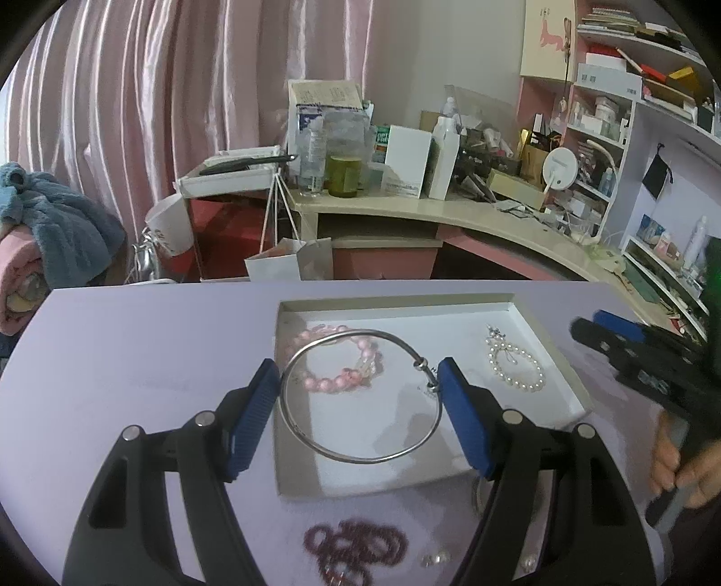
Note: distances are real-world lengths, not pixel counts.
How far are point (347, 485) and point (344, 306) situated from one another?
7.03 inches

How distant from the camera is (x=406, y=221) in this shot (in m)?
0.753

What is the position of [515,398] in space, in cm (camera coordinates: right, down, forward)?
(15.6, 10.3, 23.1)

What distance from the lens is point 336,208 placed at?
0.590 meters

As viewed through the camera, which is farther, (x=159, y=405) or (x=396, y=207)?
(x=396, y=207)

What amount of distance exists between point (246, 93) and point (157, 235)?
534mm

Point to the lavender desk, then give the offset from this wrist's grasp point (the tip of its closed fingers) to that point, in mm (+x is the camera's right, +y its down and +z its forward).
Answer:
[135, 359], offset (-236, 33, 84)

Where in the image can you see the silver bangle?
(360, 457)

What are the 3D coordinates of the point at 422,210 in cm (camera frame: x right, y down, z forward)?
(15.6, -20.8, 64.9)

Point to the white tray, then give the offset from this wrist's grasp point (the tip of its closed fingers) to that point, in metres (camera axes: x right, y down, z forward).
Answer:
(559, 355), offset (0.229, 0.035, 0.121)

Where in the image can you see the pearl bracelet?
(515, 365)

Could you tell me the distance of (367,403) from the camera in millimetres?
222

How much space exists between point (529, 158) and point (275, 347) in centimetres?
114.7

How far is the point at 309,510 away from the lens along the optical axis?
0.478 ft

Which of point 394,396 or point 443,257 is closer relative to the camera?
point 394,396

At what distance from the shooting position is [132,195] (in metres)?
0.674

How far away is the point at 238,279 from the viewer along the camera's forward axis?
605mm

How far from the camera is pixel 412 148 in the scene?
628 millimetres

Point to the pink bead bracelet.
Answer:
(335, 359)

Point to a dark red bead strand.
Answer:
(356, 548)

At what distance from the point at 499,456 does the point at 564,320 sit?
0.395m

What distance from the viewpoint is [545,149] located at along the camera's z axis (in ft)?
2.616

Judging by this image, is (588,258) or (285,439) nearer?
(285,439)
